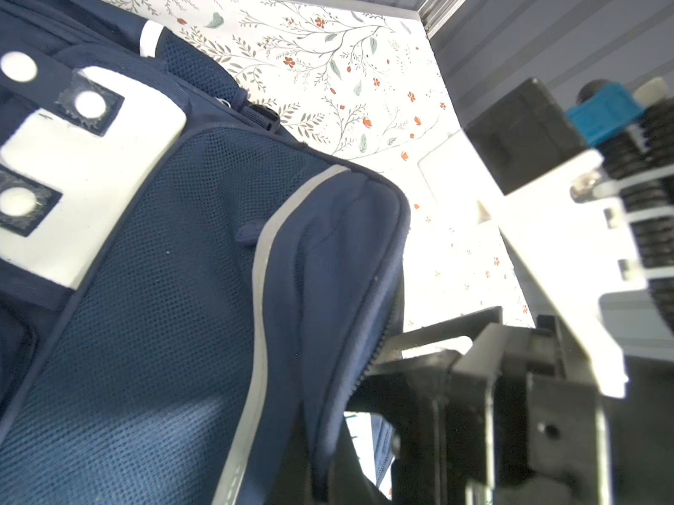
Depth-wise, the spot at pixel (378, 144) exceeds the spot at pixel (607, 230) by 12.6 inches.
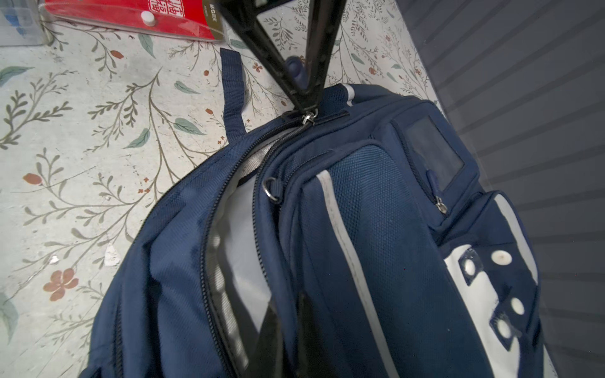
Depth-wise, the spot at pixel (513, 72) exceeds the spot at pixel (45, 352) by 9.8 inches.
